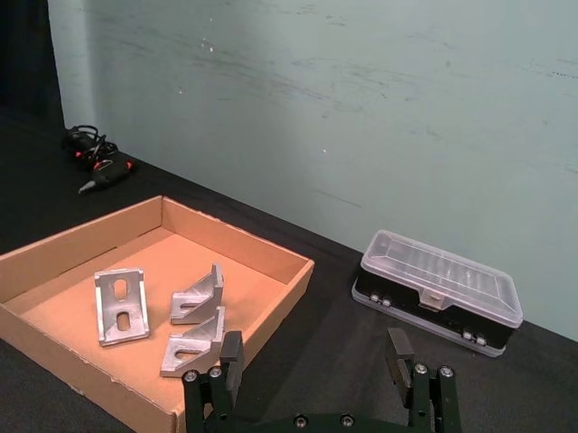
1. is point column 402, row 192 behind point column 524, row 328 depth-wise
Reply YES or NO.
YES
2. is point column 462, row 373 behind point column 95, row 96 depth-wise
Reply YES or NO.
NO
3. is point column 510, row 381 behind point column 382, row 244 depth-wise
Reply YES or NO.
NO
